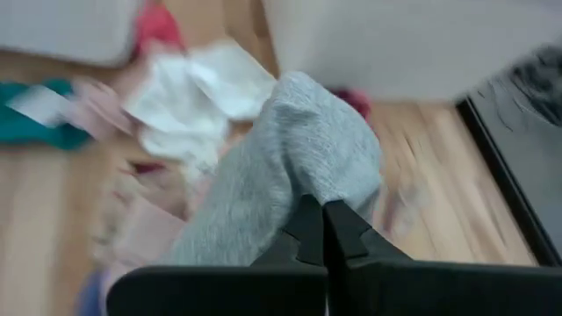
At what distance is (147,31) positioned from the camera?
1.052ft

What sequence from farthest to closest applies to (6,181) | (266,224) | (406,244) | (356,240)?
(406,244), (6,181), (266,224), (356,240)

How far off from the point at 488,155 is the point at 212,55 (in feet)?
1.488

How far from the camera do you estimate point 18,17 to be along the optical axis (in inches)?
9.36

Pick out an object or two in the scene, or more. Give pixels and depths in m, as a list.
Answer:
- grey sock (299, 150): 0.105 m

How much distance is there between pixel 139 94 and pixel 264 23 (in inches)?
10.08

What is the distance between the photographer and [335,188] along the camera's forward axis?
0.102 metres

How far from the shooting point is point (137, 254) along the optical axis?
223 millimetres

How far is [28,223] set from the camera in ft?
0.791

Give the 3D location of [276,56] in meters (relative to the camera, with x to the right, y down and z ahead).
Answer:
(-0.013, -0.150, 0.415)

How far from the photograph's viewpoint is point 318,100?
0.124 metres

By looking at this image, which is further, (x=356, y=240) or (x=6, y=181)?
(x=6, y=181)

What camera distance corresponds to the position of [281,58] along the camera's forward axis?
1.291 feet

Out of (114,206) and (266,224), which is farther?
(114,206)

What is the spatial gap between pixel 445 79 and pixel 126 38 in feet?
1.354

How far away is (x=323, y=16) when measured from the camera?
276 millimetres

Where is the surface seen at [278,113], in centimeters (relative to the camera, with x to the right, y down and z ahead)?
(-0.2, -1.9, 11.6)

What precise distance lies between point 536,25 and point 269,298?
1.468ft
